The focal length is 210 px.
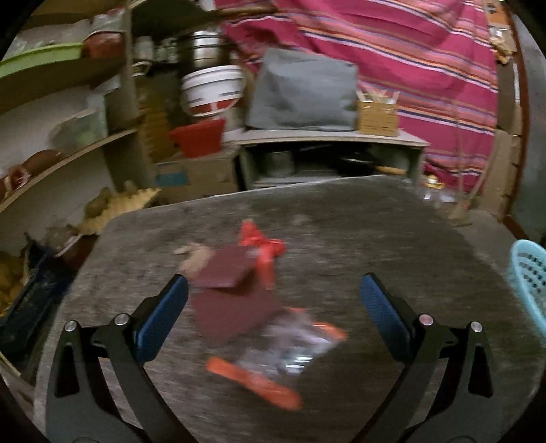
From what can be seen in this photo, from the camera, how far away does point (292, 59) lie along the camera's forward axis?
68.1 cm

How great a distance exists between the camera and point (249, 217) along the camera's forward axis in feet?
1.230

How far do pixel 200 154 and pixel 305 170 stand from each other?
480 mm

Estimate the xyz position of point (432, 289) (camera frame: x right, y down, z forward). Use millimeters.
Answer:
(197, 90, 194)

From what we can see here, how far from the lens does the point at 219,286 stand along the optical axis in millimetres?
189

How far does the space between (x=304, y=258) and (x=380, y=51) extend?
3.832 ft

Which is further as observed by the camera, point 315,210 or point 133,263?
point 315,210

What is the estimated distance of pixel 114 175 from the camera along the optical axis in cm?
73.4

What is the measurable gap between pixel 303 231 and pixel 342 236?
0.061 meters

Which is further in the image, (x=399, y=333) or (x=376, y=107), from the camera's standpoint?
(x=376, y=107)

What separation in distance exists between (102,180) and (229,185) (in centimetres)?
60.8

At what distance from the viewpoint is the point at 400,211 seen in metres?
0.341

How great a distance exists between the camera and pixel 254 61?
0.918m

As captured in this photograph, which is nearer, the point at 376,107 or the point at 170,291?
the point at 170,291

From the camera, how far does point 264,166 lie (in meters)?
0.915

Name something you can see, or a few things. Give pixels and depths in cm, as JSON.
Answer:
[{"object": "worn grey table", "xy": [375, 232], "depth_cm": 30.5}]

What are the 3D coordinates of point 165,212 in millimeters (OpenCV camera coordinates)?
(-229, -10, 409)

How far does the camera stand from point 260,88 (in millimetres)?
816
